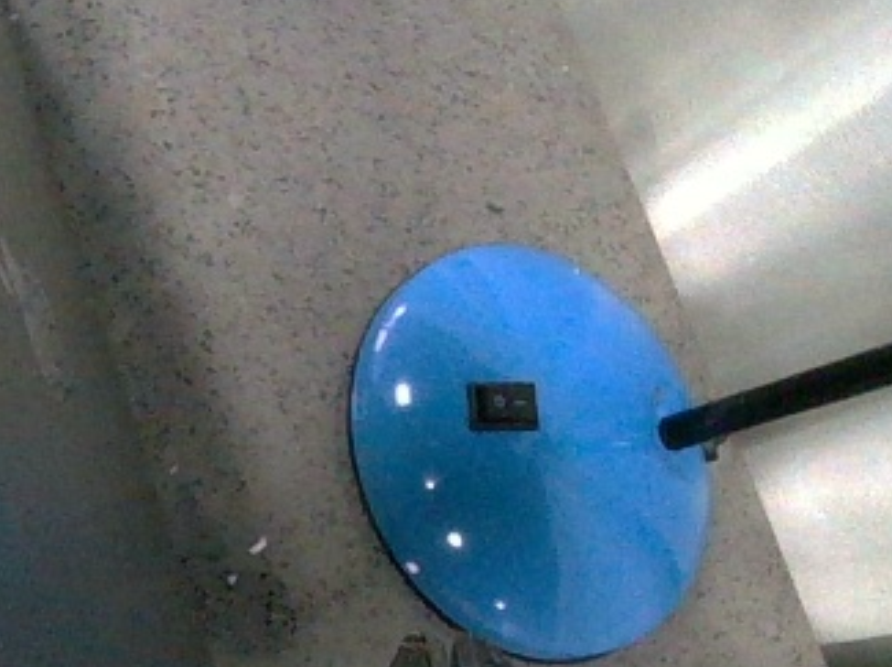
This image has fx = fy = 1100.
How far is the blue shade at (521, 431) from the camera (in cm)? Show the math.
Physical span ~ 13.8 cm
Edges: (470, 251), (586, 658)
Span in the image = sqrt((586 - 470)**2 + (658 - 251)**2) = 423 px
Distance from the camera = focal length * physical span / span in the image = 1100 * 13.8 / 423 = 35.9 cm
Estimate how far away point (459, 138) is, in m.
0.404
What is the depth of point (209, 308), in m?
0.327
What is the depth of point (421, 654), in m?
0.095
